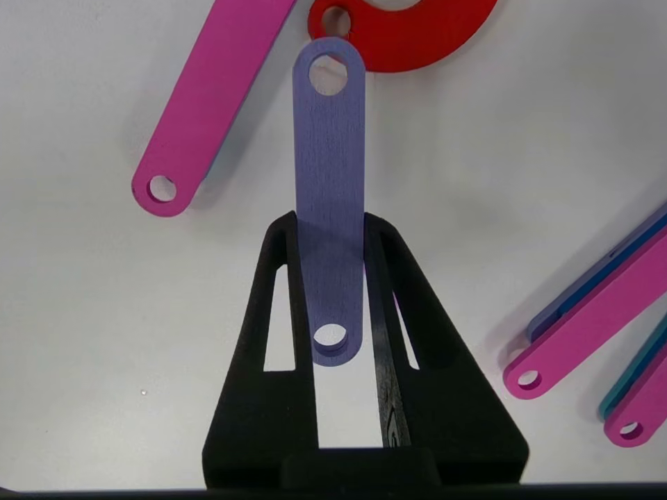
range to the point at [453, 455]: 0.067 meters
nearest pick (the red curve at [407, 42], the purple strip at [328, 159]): the purple strip
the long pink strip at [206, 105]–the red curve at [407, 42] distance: 0.065 meters
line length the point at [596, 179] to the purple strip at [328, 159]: 0.110 meters
